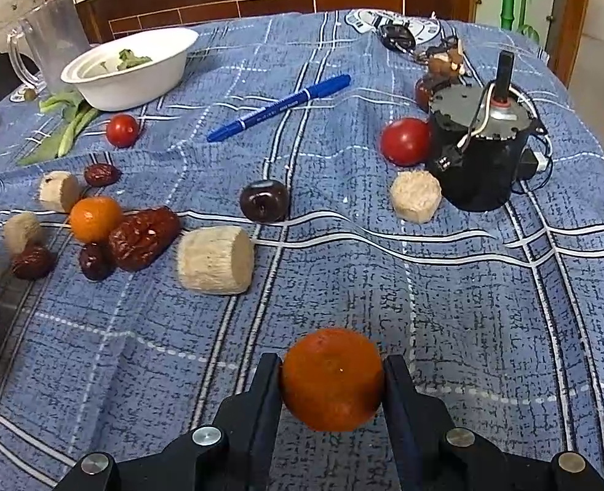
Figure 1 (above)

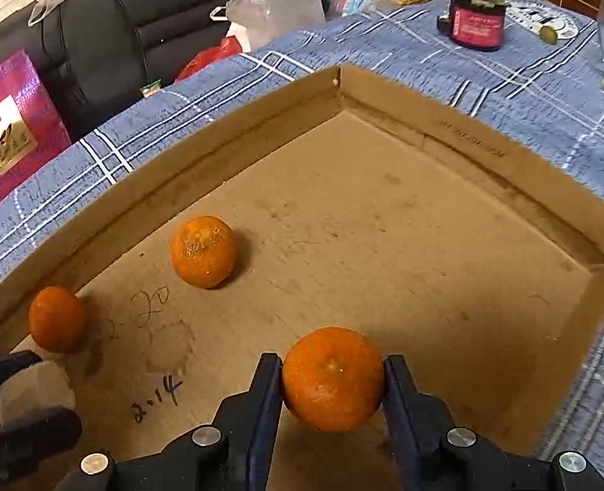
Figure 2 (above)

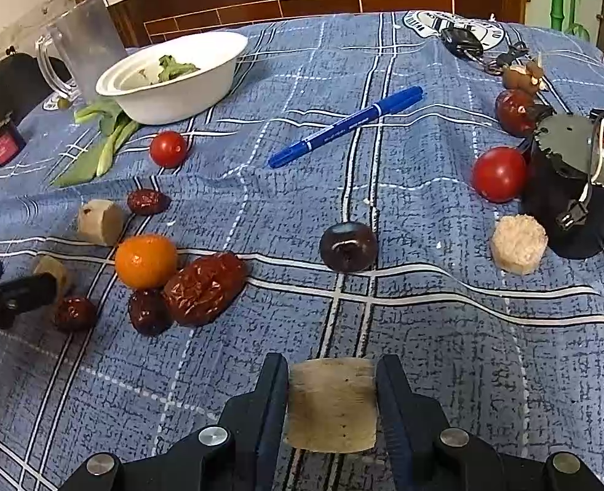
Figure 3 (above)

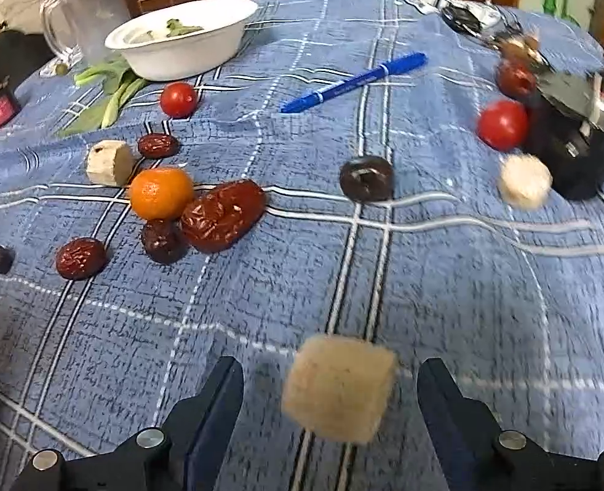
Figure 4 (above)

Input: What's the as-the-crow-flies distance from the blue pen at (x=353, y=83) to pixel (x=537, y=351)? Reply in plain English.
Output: I get 22.1cm.
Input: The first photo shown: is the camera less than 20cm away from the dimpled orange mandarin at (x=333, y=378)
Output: Yes
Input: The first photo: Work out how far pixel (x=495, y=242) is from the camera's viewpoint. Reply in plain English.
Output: Its depth is about 17.7cm.
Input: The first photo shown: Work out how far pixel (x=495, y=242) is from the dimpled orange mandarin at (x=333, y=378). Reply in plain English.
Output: It's about 12.5cm.
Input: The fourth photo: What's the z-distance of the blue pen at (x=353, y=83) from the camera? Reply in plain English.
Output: Somewhere near 26.3cm.
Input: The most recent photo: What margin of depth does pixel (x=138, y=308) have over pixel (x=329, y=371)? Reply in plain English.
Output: 6.0cm, approximately.
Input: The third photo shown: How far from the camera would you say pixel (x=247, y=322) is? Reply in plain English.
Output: Close to 17.6cm.
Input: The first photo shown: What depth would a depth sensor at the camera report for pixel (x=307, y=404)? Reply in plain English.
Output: Maybe 10.1cm.
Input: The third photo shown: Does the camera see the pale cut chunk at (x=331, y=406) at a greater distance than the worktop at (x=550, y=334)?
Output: No
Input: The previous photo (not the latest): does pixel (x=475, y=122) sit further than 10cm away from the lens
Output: Yes
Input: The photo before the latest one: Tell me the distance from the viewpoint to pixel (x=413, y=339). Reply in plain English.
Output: About 15.1cm.
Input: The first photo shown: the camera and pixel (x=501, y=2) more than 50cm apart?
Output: Yes
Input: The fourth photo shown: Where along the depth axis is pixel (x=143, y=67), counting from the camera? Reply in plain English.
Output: 30.5cm.
